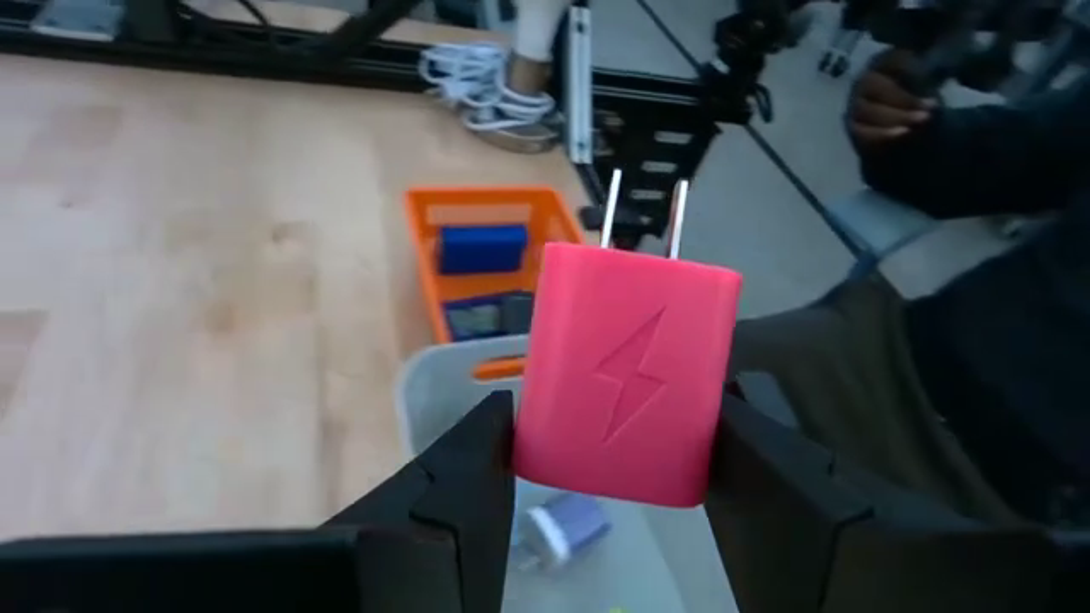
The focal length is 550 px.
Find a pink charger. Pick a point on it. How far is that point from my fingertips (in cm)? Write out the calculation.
Where the fingertips would meet: at (600, 409), depth ≈ 11.0 cm
Pink charger: at (634, 309), depth ≈ 8.8 cm
Forward = object depth − fingertip depth = 8.8 − 11.0 = -2.2 cm
Right of the fingertips ≈ 0.3 cm
Down from the fingertips ≈ -2.0 cm
Straight-line distance = √(forward² + right² + down²) = √((-2.2)² + 0.3² + (-2.0)²) = 3.0 cm
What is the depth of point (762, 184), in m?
2.39
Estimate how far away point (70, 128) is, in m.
0.40
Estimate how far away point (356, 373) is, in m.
0.33
